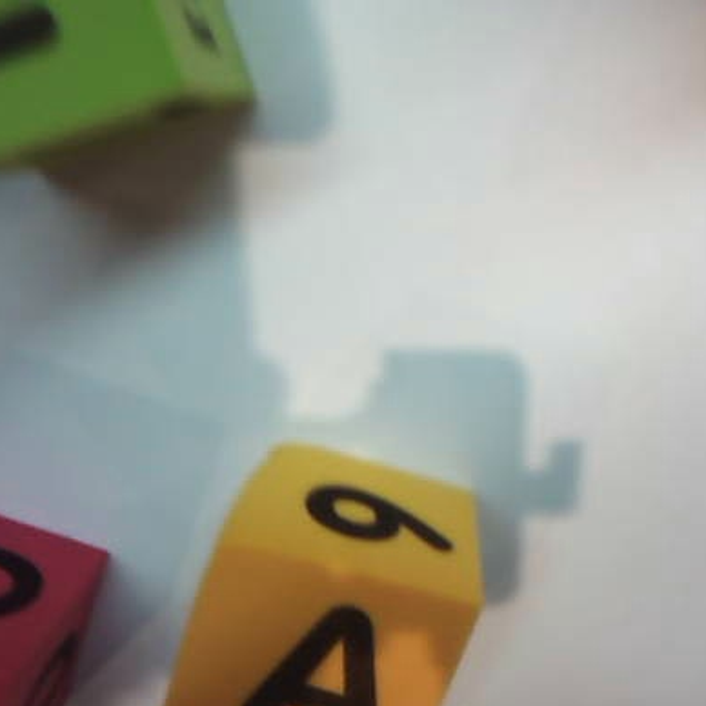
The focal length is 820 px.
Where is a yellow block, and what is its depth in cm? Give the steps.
Position in the image: (322, 628)
Edges: (204, 584), (459, 657)
Span in the image = √((459 - 204)² + (657 - 584)²) = 265 px
Actual span ≈ 4.9 cm
Distance = focal length · actual span / span in the image = 820 · 4.9 / 265 = 15.2 cm
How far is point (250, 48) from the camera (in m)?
0.164
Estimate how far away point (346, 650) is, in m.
0.153
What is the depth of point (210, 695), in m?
0.156
